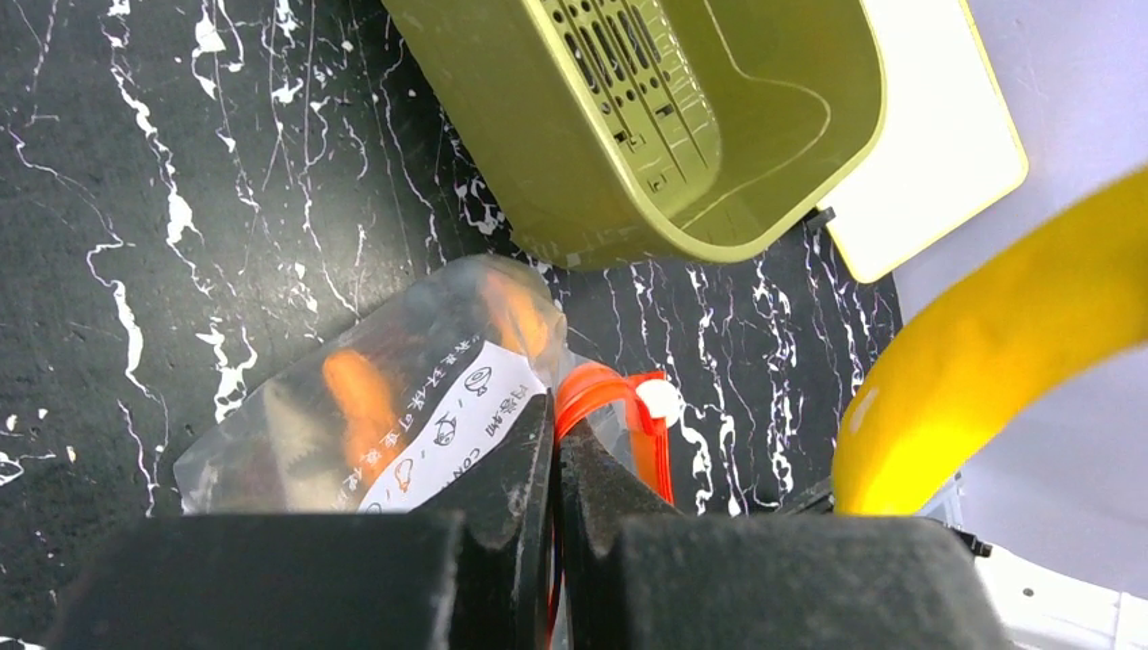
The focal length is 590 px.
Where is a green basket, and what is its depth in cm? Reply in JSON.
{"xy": [664, 121], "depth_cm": 49.8}
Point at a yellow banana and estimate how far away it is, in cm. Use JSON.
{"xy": [1045, 312], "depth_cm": 14.4}
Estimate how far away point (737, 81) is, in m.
0.496
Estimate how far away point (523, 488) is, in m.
0.088
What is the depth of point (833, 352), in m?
0.639
